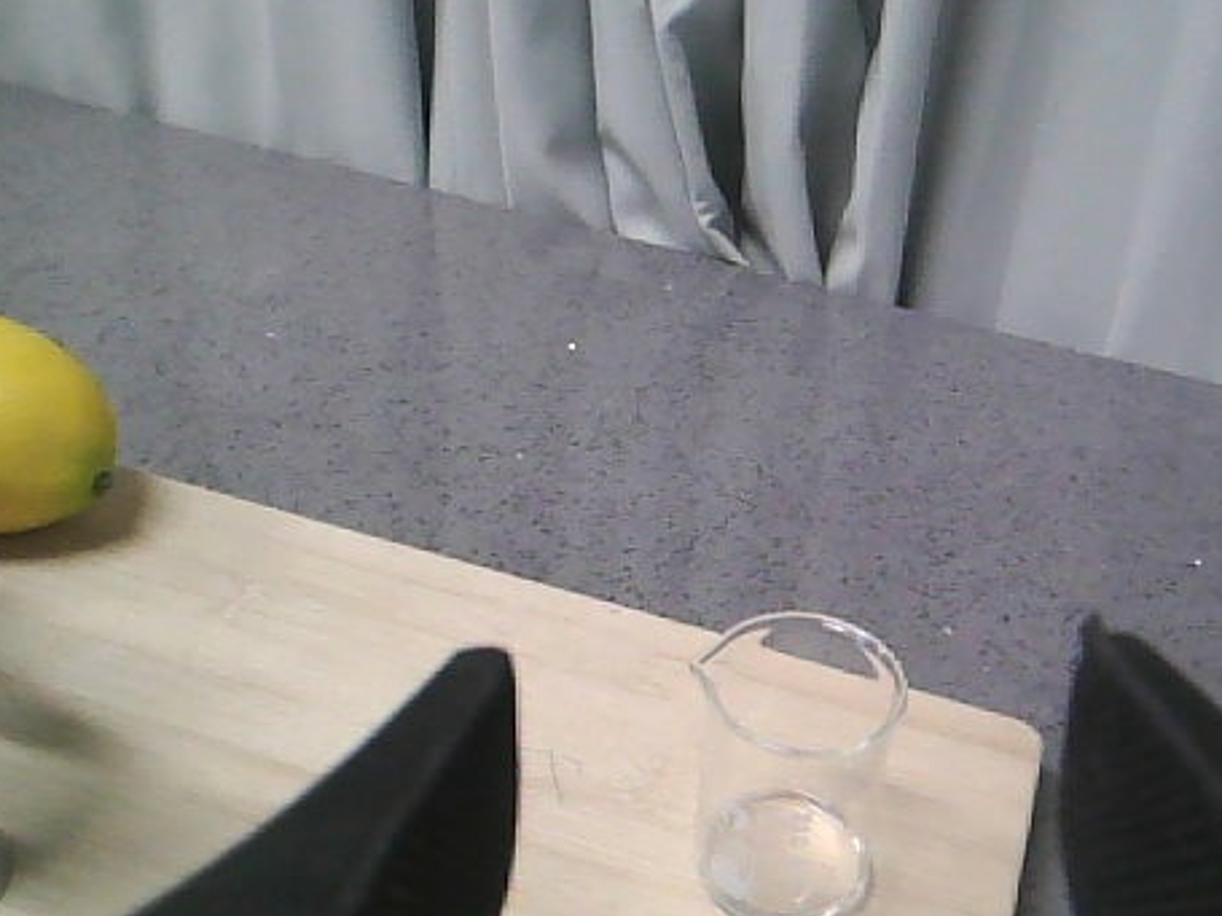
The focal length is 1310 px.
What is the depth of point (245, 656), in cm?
37.9
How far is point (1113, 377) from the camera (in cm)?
65.2
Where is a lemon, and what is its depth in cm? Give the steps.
Location: (28, 415)
Edge pixels: (29, 326), (29, 527)
Apparent span = 527 - 326 = 201 px
Actual span: about 6.1 cm
Distance from the camera = focal length * actual span / apparent span = 1310 * 6.1 / 201 = 39.8 cm
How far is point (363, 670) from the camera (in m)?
0.380
